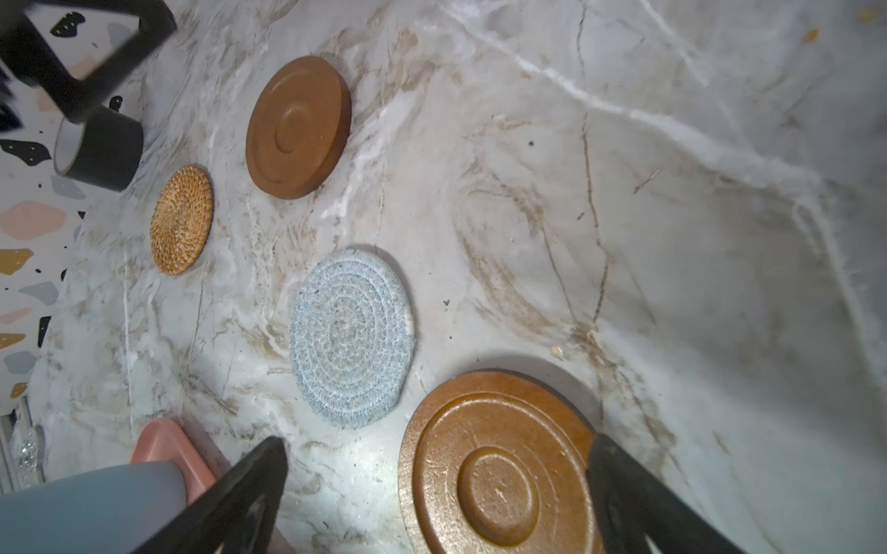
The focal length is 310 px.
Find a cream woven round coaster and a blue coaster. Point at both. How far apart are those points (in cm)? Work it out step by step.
Cream woven round coaster: pixel (183, 212), depth ≈ 31.7 cm
Blue coaster: pixel (352, 329), depth ≈ 20.3 cm
Offset across the image ≈ 22.4 cm
Depth offset = 31.7 - 20.3 = 11.4 cm
Total distance = √(offset across the image² + depth offset²) = √(22.4² + 11.4²) = 25.1 cm
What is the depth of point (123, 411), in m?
0.332
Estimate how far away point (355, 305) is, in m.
0.205
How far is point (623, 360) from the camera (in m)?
0.142
